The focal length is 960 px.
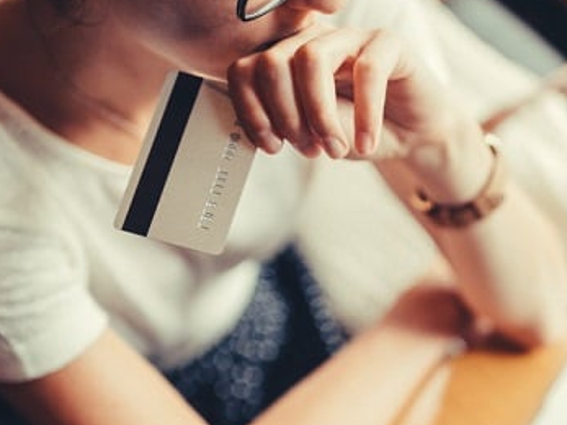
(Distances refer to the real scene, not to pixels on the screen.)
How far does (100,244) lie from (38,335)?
12 cm

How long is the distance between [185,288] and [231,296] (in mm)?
101

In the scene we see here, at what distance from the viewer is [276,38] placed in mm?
815

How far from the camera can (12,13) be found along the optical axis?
918 millimetres

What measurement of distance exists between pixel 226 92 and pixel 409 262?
1.95ft

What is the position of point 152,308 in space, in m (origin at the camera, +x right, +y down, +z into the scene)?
(-0.14, 0.10, 1.03)

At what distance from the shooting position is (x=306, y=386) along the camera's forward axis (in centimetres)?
95

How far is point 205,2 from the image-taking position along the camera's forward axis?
76 cm

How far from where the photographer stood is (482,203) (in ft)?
3.13

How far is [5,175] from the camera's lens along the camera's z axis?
2.83 ft

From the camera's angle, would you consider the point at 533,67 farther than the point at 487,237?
Yes

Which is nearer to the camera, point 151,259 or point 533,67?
point 151,259

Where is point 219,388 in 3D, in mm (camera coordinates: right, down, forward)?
(-76, 213, 1164)

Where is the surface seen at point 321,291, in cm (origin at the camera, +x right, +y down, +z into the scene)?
(5, 11, 129)

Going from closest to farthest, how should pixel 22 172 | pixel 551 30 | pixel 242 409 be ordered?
pixel 22 172, pixel 242 409, pixel 551 30

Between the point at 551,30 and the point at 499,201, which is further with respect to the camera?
the point at 551,30

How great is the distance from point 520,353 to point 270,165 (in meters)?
0.33

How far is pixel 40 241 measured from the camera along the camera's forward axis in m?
0.87

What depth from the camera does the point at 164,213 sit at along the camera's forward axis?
0.71m

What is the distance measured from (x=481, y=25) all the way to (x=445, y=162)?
1.69 feet

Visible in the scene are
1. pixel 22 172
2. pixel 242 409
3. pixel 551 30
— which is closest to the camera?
pixel 22 172

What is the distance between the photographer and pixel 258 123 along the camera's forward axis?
0.73 meters

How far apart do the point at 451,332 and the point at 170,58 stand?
0.41 metres
